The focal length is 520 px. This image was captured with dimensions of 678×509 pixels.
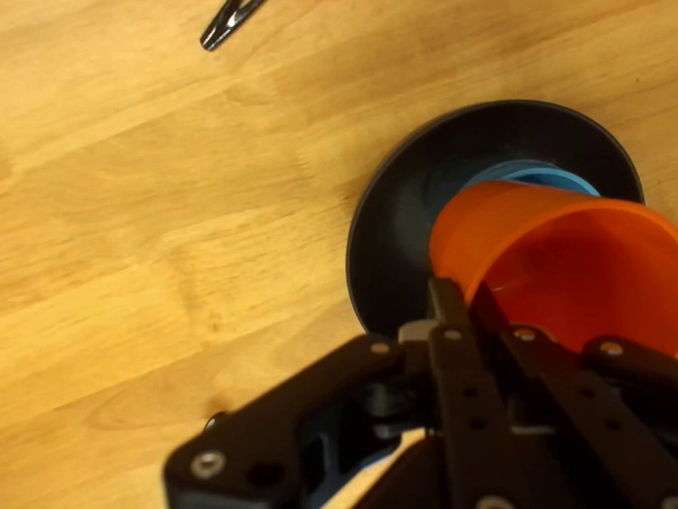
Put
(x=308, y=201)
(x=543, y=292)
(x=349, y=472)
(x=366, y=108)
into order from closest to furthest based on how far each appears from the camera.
(x=349, y=472), (x=543, y=292), (x=366, y=108), (x=308, y=201)

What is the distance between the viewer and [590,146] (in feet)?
0.892

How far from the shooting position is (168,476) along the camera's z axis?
0.269ft

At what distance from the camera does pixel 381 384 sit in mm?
115

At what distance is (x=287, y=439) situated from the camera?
0.092 metres

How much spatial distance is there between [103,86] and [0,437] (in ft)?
0.879

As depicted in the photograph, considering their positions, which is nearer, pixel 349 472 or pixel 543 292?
pixel 349 472

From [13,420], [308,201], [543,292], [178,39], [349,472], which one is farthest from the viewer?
[13,420]

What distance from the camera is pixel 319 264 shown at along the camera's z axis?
34.9 centimetres

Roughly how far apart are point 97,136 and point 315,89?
0.127m

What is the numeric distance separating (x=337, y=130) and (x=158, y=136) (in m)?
0.104

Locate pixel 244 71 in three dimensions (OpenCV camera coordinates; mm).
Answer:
(-53, -103, 295)

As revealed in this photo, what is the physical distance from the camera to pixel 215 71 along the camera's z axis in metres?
0.294

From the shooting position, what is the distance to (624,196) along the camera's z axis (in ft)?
0.929

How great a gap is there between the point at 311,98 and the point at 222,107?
0.170 feet

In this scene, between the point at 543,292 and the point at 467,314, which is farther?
the point at 543,292

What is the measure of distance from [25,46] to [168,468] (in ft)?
0.919

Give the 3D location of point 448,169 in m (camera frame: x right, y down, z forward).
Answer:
(0.068, -0.053, 0.320)

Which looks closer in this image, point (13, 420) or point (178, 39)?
point (178, 39)

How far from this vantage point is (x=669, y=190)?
34.8cm

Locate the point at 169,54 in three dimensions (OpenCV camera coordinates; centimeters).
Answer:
(-9.2, -10.9, 28.8)

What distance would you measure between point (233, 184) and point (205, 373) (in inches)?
5.65

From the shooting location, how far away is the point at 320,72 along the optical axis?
0.979 ft
